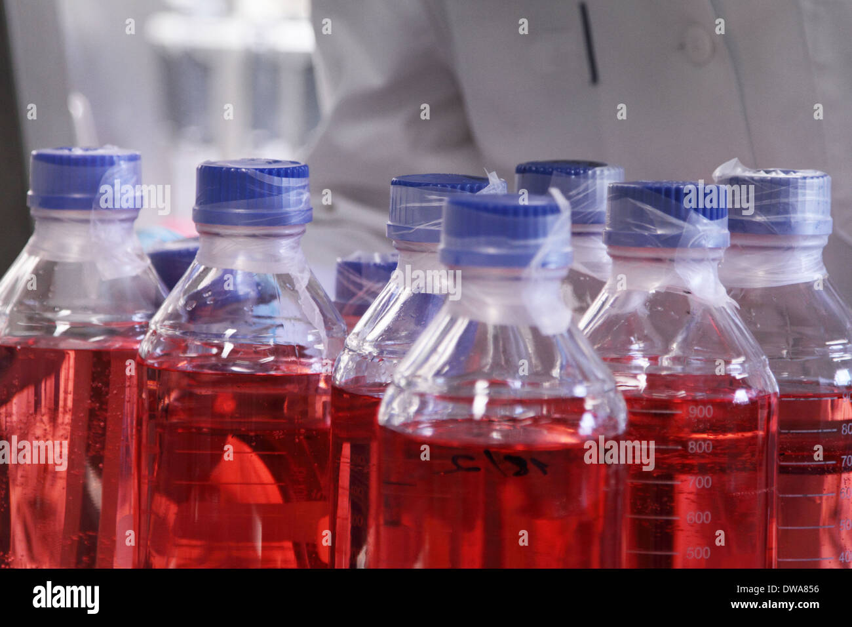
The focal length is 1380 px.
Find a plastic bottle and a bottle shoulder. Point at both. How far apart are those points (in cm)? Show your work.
Plastic bottle: pixel (240, 384), depth ~ 68.3 cm
Bottle shoulder: pixel (501, 375), depth ~ 58.3 cm
Gap across the image ~ 12.4 cm
Depth gap = 68.3 - 58.3 = 10.0 cm
Total distance = sqrt(gap across the image**2 + depth gap**2) = sqrt(12.4**2 + 10.0**2) = 15.9 cm
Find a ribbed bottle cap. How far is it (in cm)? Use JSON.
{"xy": [503, 231], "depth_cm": 54.8}
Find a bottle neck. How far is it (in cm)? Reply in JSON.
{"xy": [669, 272], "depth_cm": 64.1}
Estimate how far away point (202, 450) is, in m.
0.677
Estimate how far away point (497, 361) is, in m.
0.581
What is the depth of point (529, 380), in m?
0.584
